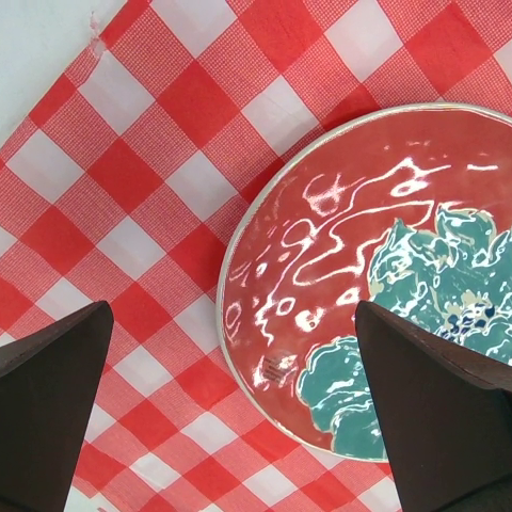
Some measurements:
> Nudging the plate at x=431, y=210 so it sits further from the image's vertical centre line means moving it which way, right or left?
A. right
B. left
A.
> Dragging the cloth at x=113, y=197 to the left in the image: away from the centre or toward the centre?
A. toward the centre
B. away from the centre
B.
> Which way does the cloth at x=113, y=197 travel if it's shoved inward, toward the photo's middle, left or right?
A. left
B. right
B.
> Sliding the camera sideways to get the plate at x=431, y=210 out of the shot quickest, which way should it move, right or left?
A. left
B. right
A.
